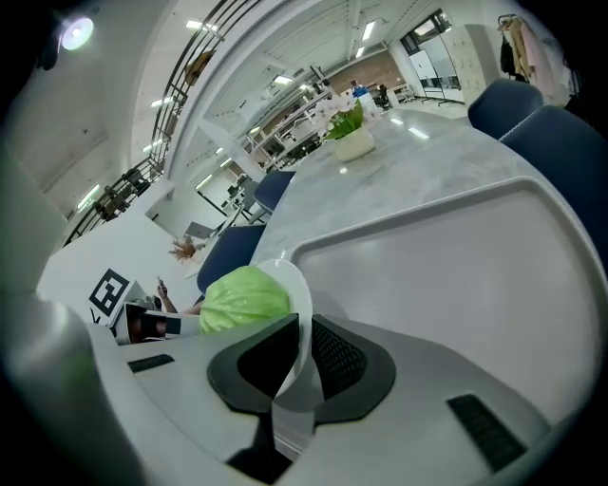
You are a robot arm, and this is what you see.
Does the surface at <305, 211> appear closer to the camera than the surface at <236, 121> in this picture? Answer yes or no.

Yes

I want to know how far the surface at <208, 232> is from the camera. Roughly is fine. Spell it out.

One hundred eighteen centimetres

Between the surface at <236, 121> and the surface at <187, 164>, what's the distance? Roughly is fine. Spell it out.

One hundred ninety-three centimetres

With the surface at <298, 252> as zero, what's the depth of the surface at <187, 164>? Roughly is fine. Spell it out.

Two hundred eighty-three centimetres

From this vantage point, how far off is the surface at <369, 294>? Roughly is fine. Spell it out.

Fifteen centimetres

Depth reading at the surface at <189, 194>? Roughly is fine. Spell it out.

Three hundred eighty-three centimetres

From the surface at <298, 252>, how far is the surface at <208, 232>? Roughly is fine. Spell it out.

One hundred twenty-eight centimetres

